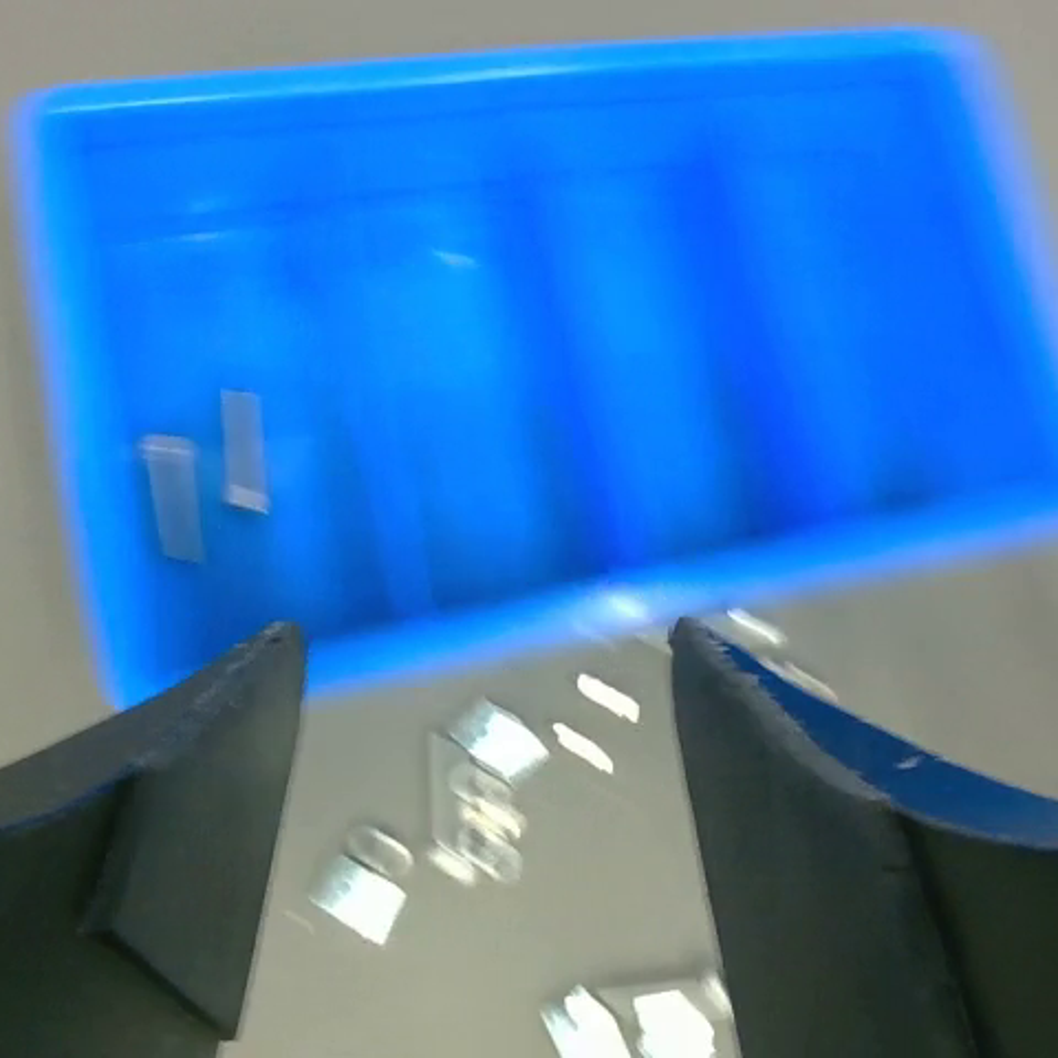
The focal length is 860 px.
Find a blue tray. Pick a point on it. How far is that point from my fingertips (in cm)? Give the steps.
Where the fingertips would meet: at (484, 641), depth: about 14.9 cm
Blue tray: at (611, 340), depth: about 37.1 cm
Forward = object depth - fingertip depth = 37.1 - 14.9 = 22.2 cm
Right of the fingertips: about 5.6 cm
Down from the fingertips: about -10.1 cm
Distance = sqrt(forward^2 + right^2 + down^2) = sqrt(22.2^2 + 5.6^2 + (-10.1)^2) = 25.0 cm
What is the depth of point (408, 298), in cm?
35.7
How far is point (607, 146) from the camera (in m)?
0.350
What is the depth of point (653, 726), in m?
0.350
